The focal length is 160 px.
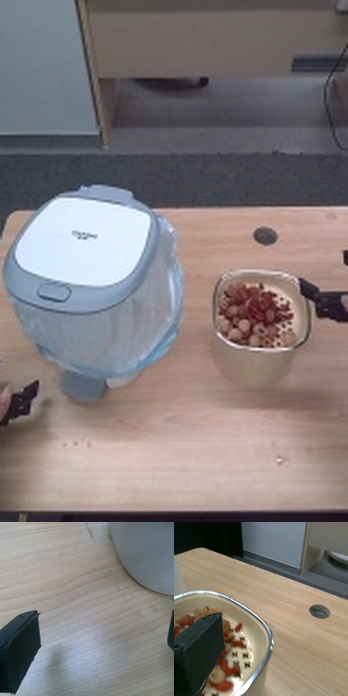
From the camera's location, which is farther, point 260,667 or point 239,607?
point 239,607

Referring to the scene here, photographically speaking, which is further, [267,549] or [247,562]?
[247,562]

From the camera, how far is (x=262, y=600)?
0.403 meters

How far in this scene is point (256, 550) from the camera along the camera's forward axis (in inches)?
72.70

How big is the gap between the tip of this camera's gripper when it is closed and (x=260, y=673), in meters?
0.052

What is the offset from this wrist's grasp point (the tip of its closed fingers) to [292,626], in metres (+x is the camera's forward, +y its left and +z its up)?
(0.220, -0.046, -0.031)

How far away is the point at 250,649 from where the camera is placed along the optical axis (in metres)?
0.172

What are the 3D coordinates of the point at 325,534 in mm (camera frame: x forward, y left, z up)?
(1288, -549, 643)

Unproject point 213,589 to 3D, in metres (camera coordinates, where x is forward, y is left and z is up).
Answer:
(0.441, 0.126, 0.052)

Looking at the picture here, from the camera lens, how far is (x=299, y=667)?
26.0cm

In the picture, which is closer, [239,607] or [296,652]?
[239,607]

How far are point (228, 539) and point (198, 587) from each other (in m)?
1.281

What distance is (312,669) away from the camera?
0.256 meters

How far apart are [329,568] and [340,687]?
1.779 meters

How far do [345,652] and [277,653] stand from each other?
0.416 ft

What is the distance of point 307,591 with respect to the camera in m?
0.424

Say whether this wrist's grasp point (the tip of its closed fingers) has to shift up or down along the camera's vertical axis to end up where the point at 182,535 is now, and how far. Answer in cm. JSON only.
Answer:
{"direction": "up", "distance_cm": 62.3}

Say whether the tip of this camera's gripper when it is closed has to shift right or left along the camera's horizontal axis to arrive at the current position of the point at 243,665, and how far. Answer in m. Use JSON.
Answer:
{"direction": "left", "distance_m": 0.039}

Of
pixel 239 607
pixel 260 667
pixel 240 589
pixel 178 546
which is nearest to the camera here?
pixel 260 667

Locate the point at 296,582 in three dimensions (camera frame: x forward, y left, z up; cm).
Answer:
(45.9, -10.5, 7.8)

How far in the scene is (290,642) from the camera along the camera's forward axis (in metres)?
0.301

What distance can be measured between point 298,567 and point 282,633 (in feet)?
4.757

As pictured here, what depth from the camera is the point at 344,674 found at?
24.6cm

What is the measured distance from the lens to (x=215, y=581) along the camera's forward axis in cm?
47.3

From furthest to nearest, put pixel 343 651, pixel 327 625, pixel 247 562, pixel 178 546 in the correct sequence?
pixel 247 562 → pixel 178 546 → pixel 327 625 → pixel 343 651

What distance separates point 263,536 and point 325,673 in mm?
1677

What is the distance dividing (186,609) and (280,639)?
0.173 metres
